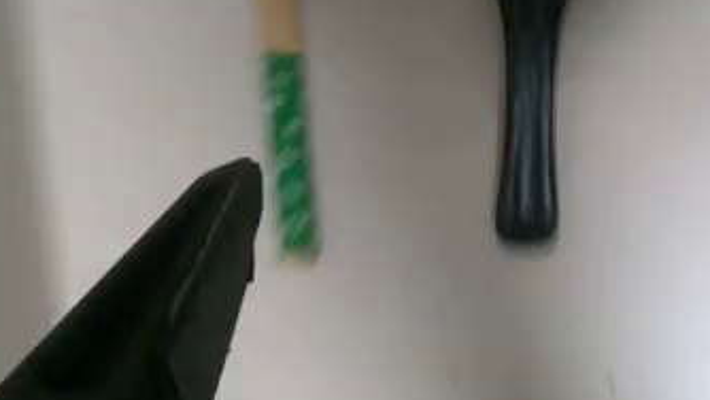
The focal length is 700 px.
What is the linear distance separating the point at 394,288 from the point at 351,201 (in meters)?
0.04

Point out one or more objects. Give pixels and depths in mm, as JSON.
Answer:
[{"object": "spoon", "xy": [526, 11], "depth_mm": 224}]

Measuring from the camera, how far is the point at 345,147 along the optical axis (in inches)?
10.28

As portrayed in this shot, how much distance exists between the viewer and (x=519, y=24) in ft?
0.74

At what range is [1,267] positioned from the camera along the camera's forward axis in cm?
26.4

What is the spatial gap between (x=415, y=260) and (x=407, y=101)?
0.06 meters

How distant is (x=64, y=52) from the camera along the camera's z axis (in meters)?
0.27

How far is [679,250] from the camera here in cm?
23.9

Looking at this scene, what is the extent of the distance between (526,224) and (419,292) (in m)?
0.05

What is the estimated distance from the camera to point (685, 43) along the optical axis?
0.737 feet

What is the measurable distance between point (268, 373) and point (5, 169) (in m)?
0.12

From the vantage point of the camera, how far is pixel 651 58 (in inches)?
8.99

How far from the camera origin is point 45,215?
27.9 cm

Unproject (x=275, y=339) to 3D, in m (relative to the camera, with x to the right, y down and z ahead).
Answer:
(-0.030, 0.055, 0.282)

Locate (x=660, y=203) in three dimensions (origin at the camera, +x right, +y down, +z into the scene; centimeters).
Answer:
(11.0, 0.1, 23.7)
